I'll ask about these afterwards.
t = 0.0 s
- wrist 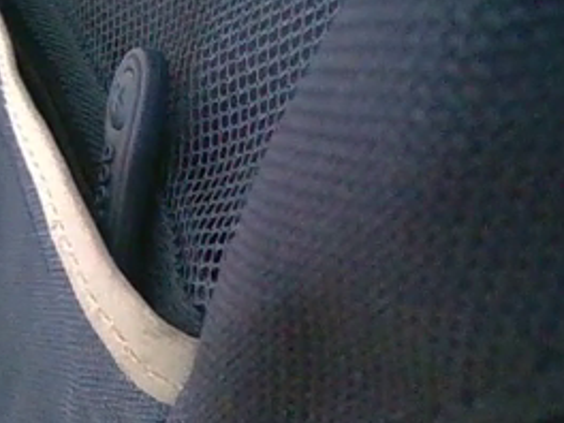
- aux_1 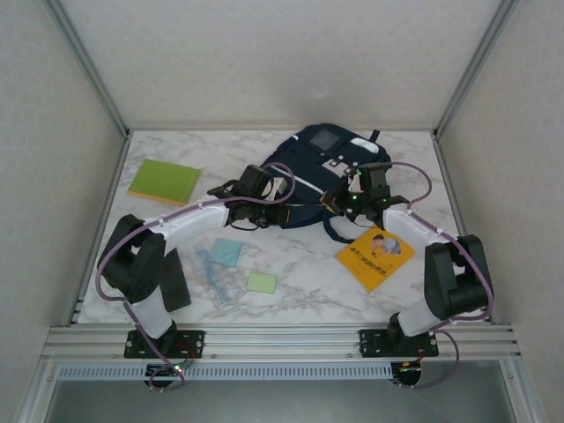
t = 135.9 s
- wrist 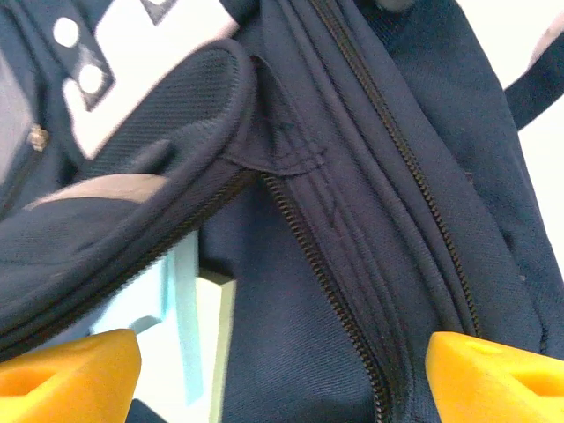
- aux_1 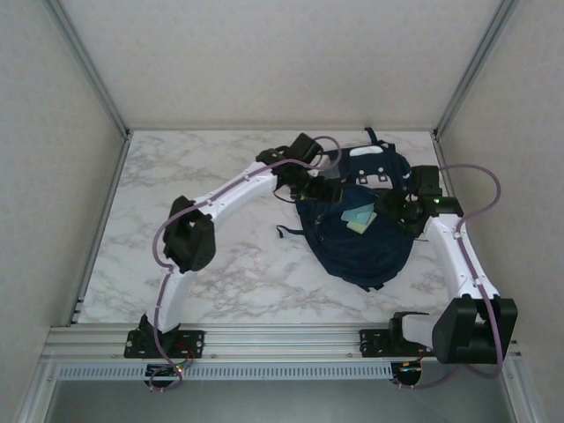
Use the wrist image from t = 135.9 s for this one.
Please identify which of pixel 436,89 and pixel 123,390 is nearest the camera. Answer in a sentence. Pixel 123,390 is nearer.
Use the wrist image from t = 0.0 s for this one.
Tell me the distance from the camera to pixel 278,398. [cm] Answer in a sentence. The camera is 7.1 cm from pixel 278,398.
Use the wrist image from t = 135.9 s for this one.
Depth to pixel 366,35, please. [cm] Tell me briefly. 11.8 cm, roughly.
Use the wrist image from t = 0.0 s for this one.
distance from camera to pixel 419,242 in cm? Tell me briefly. Somewhere near 5.9 cm.
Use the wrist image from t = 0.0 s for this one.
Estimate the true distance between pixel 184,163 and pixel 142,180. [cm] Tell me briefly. Roughly 0.8 cm.
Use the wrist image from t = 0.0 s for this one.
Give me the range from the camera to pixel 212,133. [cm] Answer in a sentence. It's roughly 11.3 cm from the lens.
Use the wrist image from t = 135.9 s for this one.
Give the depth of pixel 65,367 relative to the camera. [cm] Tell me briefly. Looks like 6.9 cm.
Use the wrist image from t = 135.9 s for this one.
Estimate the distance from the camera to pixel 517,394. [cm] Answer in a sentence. Its depth is about 6.1 cm.
